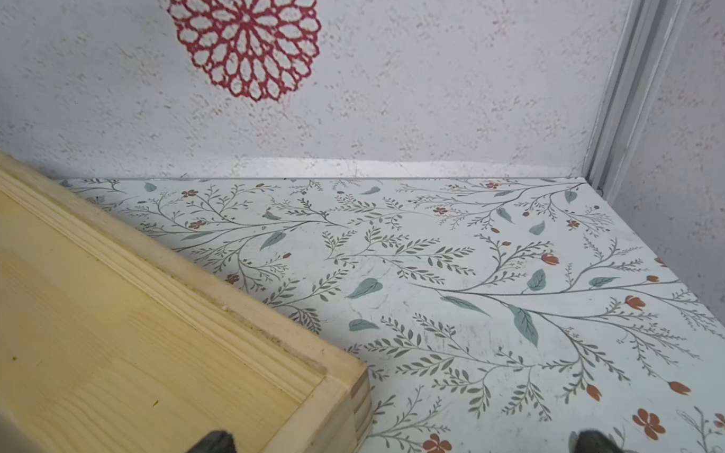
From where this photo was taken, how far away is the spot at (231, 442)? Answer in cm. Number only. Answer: 9.0
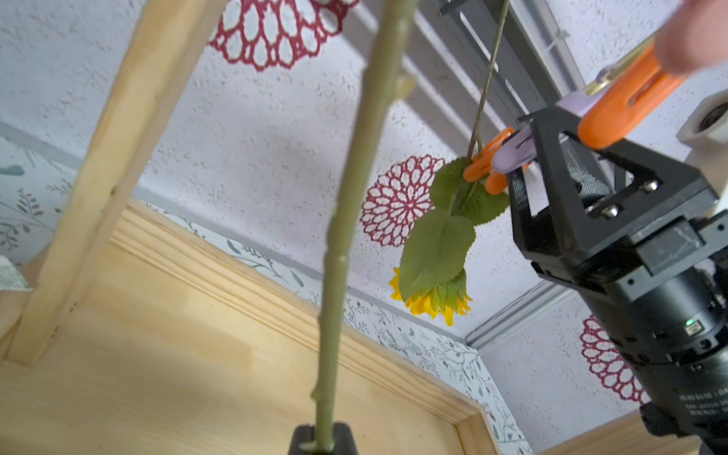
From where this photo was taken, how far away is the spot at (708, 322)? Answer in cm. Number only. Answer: 19.4
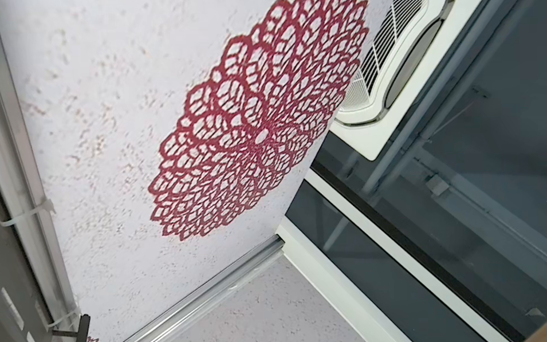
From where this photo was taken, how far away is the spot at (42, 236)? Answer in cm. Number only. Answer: 30.4
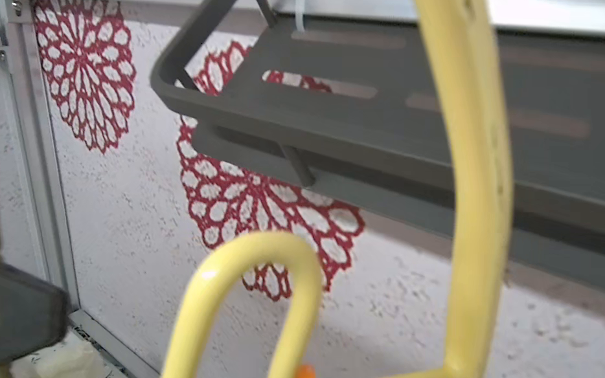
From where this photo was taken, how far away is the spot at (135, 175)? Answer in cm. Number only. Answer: 48.5
